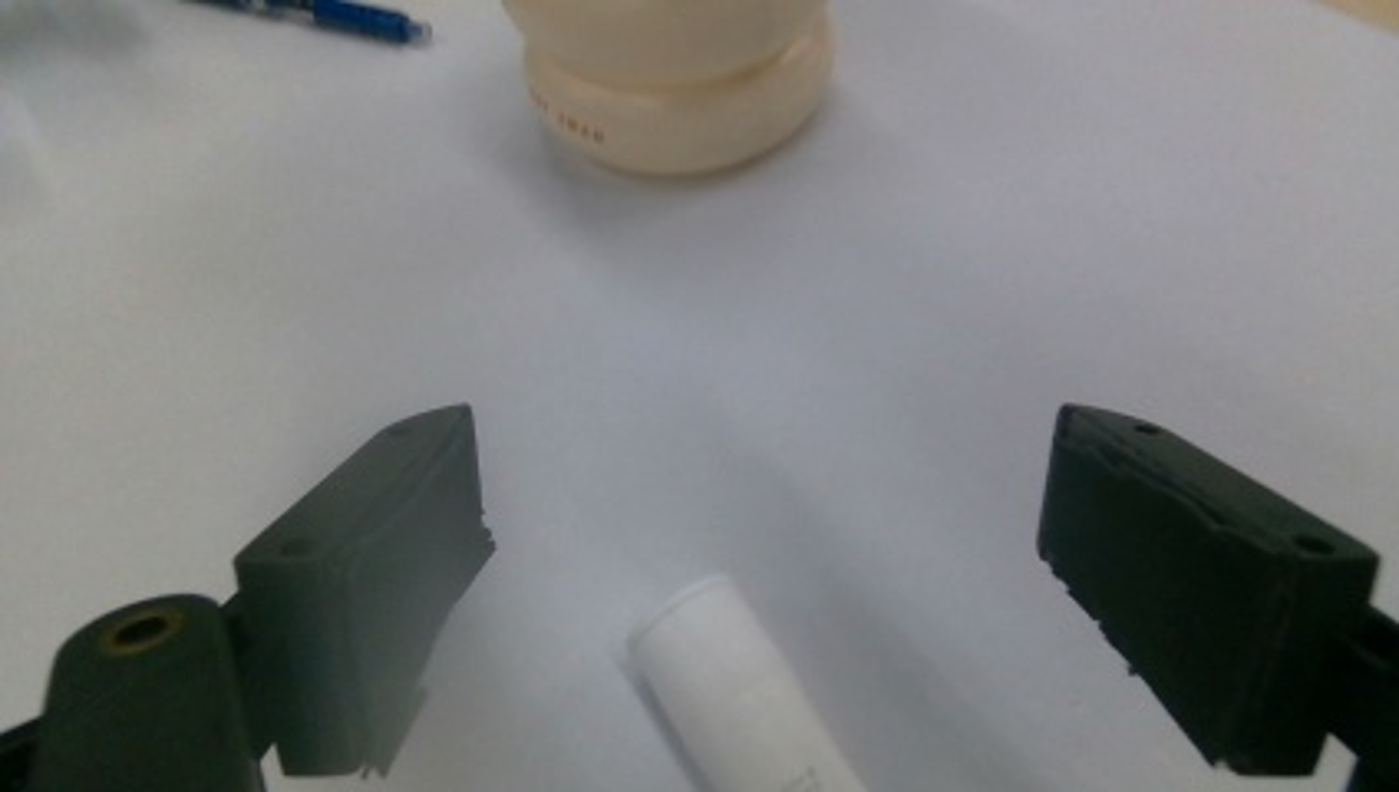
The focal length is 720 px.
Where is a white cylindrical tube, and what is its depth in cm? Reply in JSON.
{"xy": [744, 694], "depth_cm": 14.6}
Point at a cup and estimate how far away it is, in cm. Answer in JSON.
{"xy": [674, 90], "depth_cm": 20.2}
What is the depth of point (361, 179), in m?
0.24
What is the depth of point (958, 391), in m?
0.18
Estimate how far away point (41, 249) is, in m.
0.23
